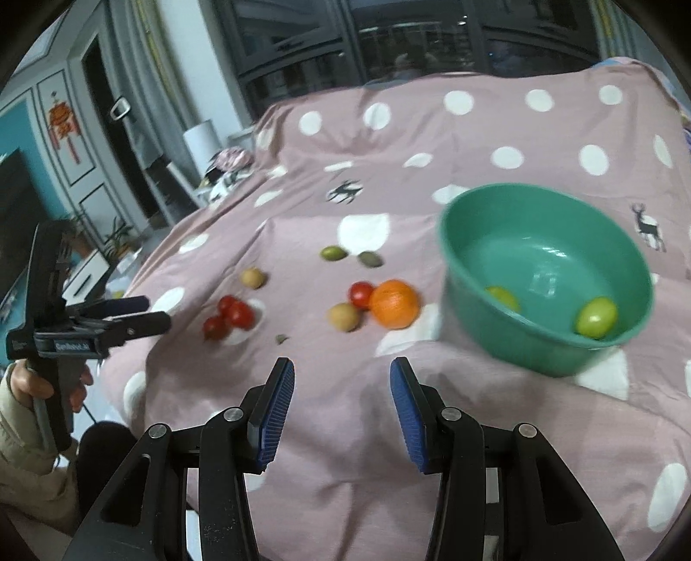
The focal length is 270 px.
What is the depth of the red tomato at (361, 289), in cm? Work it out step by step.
Real size ≈ 2.6 cm
Opposite edges: (356, 306), (364, 281)
Size in the image = √((364 - 356)² + (306 - 281)²) = 26 px
Depth = focal length · real size / size in the image = 270 · 2.6 / 26 = 27.0 cm
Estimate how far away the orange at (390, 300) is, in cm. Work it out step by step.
Real size ≈ 4.4 cm
Opposite edges: (377, 286), (412, 322)
Size in the image = √((412 - 377)² + (322 - 286)²) = 50 px
Depth = focal length · real size / size in the image = 270 · 4.4 / 50 = 23.8 cm
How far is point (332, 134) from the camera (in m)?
0.607
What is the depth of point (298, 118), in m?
0.620
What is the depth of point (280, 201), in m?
0.516
